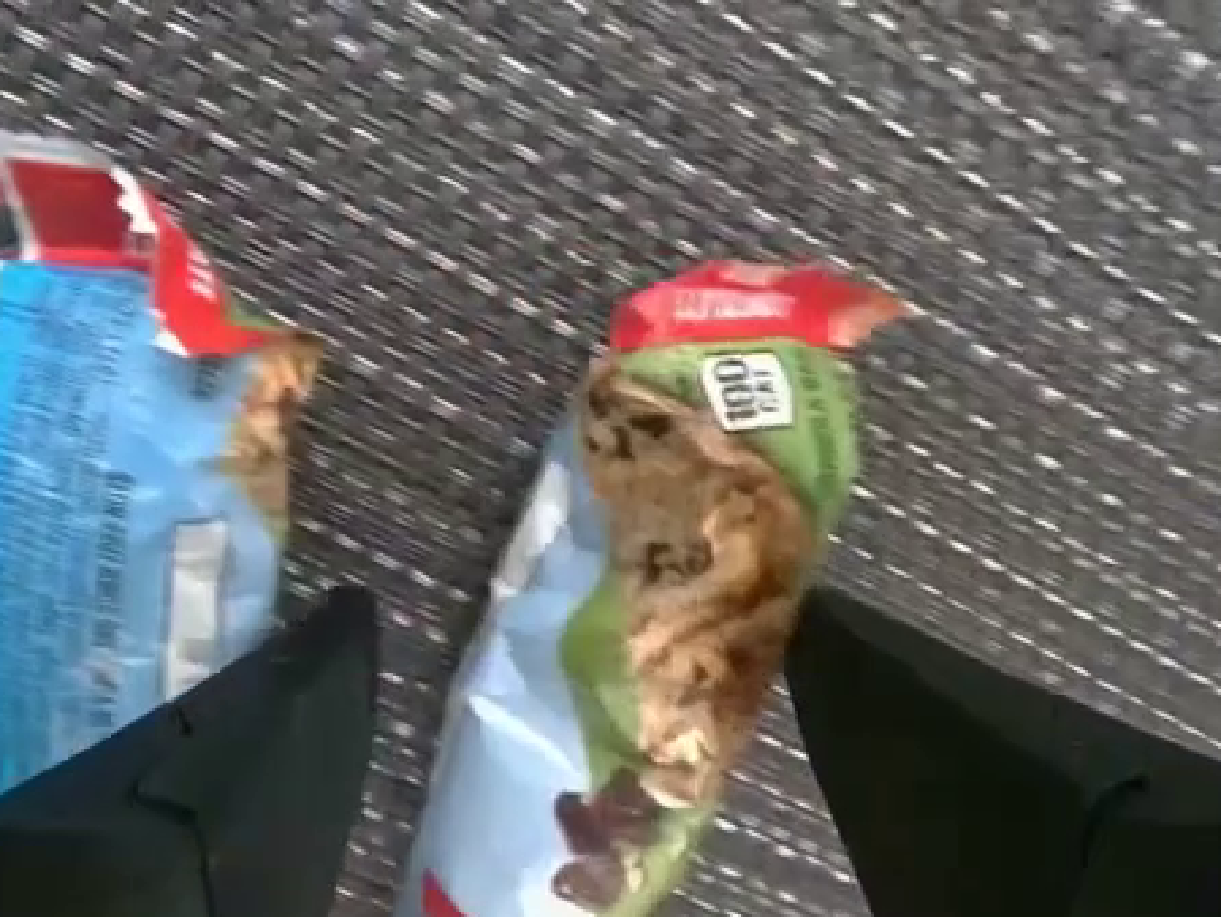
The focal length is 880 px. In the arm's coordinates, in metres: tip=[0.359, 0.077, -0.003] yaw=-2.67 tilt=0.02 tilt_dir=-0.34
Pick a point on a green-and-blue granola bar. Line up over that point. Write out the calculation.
Green-and-blue granola bar: at (666, 611)
Going straight down, the gripper lands at: (603, 630)
Offset right in the image: about 0.005 m
Offset up in the image: about 0.011 m
Image right, in the arm's axes = (cos(yaw), sin(yaw)) = (cos(-2.67), sin(-2.67)) = (-0.891, -0.454)
Image up, in the arm's axes = (-sin(yaw), cos(yaw)) = (0.454, -0.891)
Move = offset right * image right + offset up * image up = 0.005 * (-0.891, -0.454) + 0.011 * (0.454, -0.891) = (0.001, -0.012) m
Target = tip + move = (0.359, 0.077) + (0.001, -0.012) = (0.360, 0.065) m
Length of the move = sqrt(0.001^2 + (-0.012)^2) = 0.012 m
Lined up to begin with (within 0.02 m)? 0.012 < 0.02, so yes
